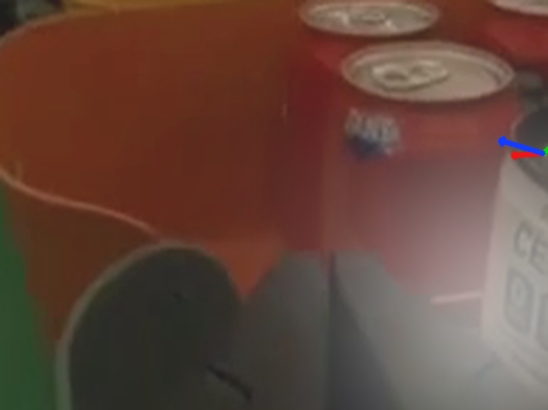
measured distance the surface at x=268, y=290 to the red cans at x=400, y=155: 196 mm
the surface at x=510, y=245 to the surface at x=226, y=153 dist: 257 mm
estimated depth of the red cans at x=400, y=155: 284 mm
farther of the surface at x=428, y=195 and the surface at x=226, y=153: the surface at x=226, y=153
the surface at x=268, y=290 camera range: 93 mm
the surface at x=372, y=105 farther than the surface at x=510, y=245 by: 123 mm
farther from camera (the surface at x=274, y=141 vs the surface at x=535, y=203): the surface at x=274, y=141
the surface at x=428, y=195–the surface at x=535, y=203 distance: 126 mm
